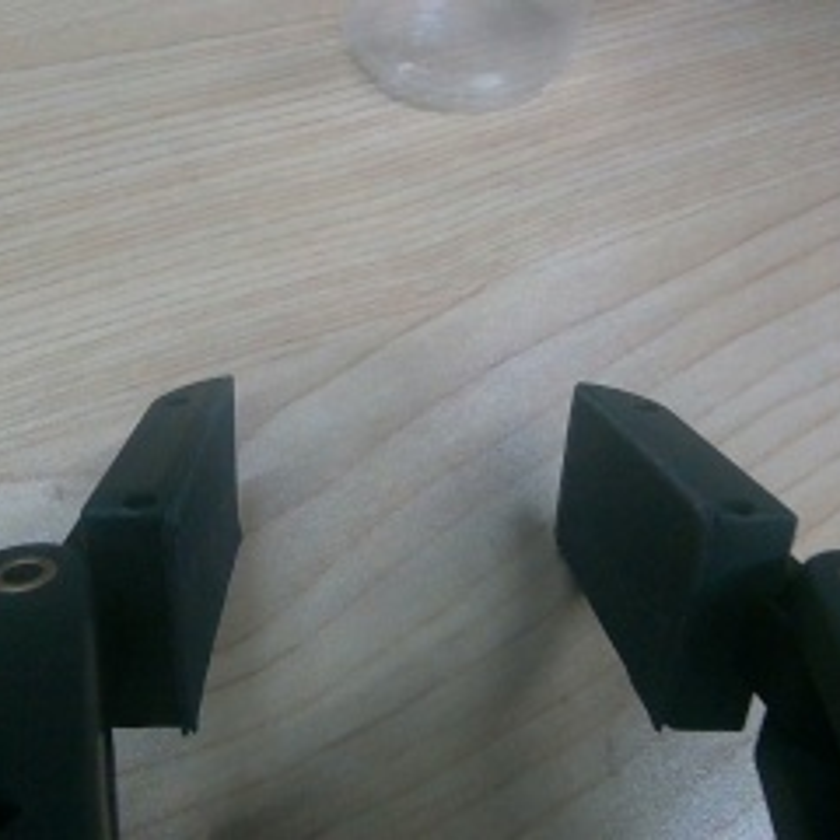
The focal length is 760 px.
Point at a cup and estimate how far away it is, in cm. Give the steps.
Position in the image: (460, 43)
Opposite edges: (351, 57), (565, 57)
Size in pixels = 565 - 351 = 214 px
True size ≈ 4.6 cm
Depth = focal length · true size / size in pixels = 760 · 4.6 / 214 = 16.3 cm
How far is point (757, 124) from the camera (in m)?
0.152
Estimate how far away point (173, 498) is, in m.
0.071
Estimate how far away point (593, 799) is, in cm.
9.3
